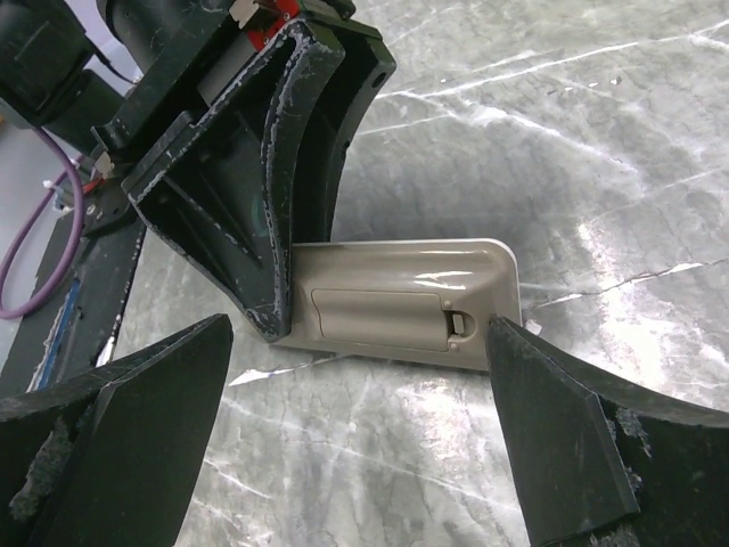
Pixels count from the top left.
Q1. Pixel [435, 459] from pixel [376, 443], distance?
A) 5.5 centimetres
B) 2.6 centimetres
A1. B) 2.6 centimetres

Q2. how far is pixel [37, 116] from pixel [679, 73] in real life
A) 41.9 centimetres
B) 77.6 centimetres
A2. A) 41.9 centimetres

Q3. Estimate how far from the lens pixel [619, 117] is.
A) 19.9 centimetres
B) 41.6 centimetres
C) 28.8 centimetres
D) 60.0 centimetres
A3. A) 19.9 centimetres

Q4. Find the depth of pixel [72, 282].
A) 59.1 centimetres
B) 34.7 centimetres
A4. B) 34.7 centimetres

